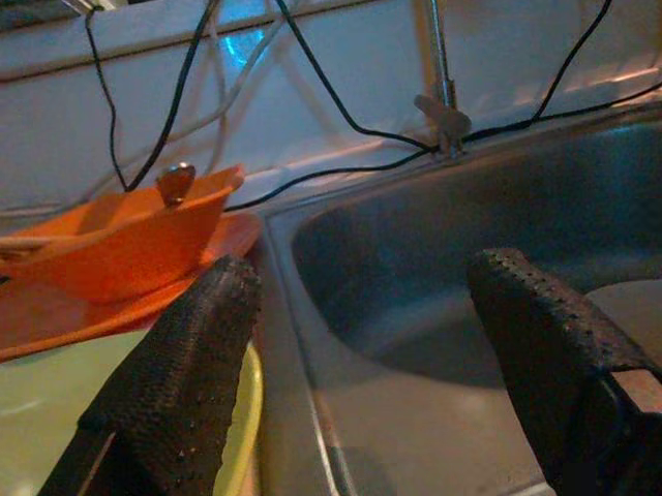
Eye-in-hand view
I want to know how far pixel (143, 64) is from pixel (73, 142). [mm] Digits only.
112
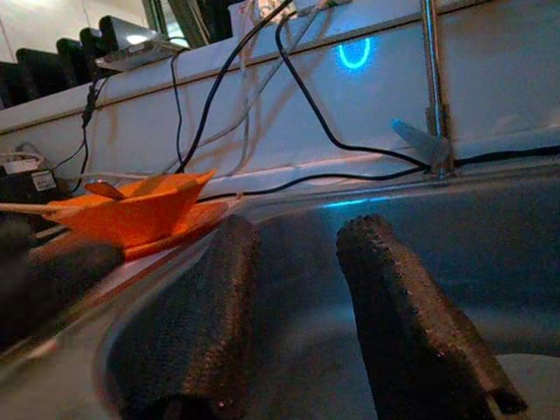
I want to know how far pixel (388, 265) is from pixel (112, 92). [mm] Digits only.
628
